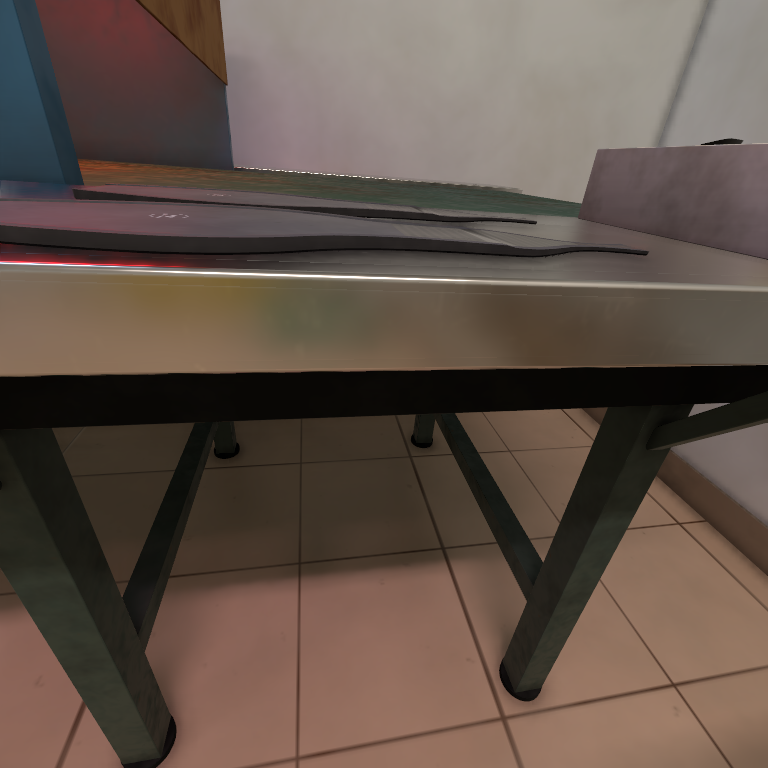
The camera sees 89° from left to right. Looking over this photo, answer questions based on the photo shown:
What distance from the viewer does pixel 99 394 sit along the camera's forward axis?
10.89 inches

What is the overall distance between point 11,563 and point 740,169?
57.8cm

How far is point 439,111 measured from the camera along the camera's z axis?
105.0 centimetres

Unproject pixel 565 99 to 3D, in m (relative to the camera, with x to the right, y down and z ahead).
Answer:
(0.504, -0.790, 1.088)

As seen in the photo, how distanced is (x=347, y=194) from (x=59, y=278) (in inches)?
15.73

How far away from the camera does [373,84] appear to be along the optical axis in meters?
1.00

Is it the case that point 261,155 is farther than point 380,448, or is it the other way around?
point 380,448

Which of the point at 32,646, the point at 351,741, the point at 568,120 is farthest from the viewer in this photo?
the point at 568,120

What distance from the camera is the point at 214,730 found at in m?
0.60

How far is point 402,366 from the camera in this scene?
0.11 meters

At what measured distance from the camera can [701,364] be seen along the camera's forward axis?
13.2 cm

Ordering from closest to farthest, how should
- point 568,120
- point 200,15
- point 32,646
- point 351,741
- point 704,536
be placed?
point 200,15 < point 351,741 < point 32,646 < point 704,536 < point 568,120

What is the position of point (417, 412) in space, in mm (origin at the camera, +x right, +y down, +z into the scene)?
(28, 24, 333)

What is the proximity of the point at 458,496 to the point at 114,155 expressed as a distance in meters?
1.09

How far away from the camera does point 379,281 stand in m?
0.10

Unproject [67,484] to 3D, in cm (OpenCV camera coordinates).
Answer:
(-29.0, 9.2, 35.9)

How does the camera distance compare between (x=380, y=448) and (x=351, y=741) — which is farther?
(x=380, y=448)

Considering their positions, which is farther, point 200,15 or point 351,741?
point 351,741

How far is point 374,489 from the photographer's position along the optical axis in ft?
3.52

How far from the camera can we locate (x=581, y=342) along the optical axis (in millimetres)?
119

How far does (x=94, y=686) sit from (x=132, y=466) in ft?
2.42

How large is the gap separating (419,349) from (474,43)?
4.083ft

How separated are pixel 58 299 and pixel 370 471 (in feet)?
3.55
